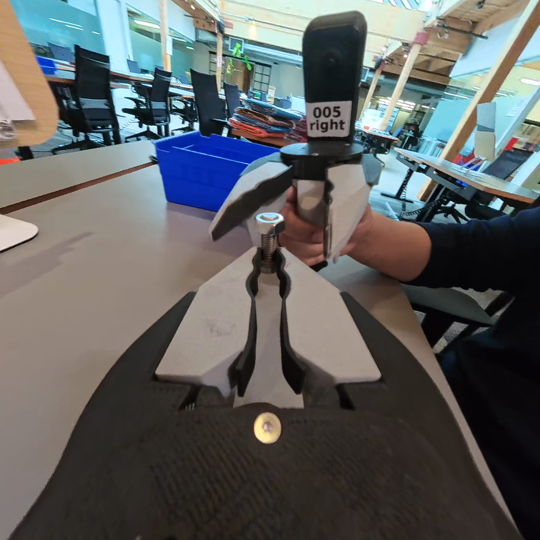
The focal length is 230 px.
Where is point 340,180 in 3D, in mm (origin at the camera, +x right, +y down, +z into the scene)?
(47, -60, 151)

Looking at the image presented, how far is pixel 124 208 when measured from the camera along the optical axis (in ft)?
1.269

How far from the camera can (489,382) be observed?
0.903 feet

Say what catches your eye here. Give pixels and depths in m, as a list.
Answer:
- small nut [267, 267]: 0.139 m
- blue bin [204, 172]: 0.389 m
- steel bolt [269, 233]: 0.127 m

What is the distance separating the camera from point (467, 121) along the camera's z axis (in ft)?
10.810

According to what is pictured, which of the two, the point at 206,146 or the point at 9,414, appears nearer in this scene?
the point at 9,414

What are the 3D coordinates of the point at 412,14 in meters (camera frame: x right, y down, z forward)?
(3.075, -5.520, 4.900)

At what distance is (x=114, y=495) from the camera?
0.041 m

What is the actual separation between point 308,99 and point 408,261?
0.256 meters

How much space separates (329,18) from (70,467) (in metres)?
0.253

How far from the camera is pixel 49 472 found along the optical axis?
131 mm

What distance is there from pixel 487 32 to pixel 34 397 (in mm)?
7988

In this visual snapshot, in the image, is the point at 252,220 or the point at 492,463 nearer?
the point at 252,220

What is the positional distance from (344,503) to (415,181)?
18.548 ft

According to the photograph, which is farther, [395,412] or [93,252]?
[93,252]

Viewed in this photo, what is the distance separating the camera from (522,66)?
12.324 ft

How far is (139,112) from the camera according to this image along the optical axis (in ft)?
10.287

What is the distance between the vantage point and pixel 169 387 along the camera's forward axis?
6.1cm
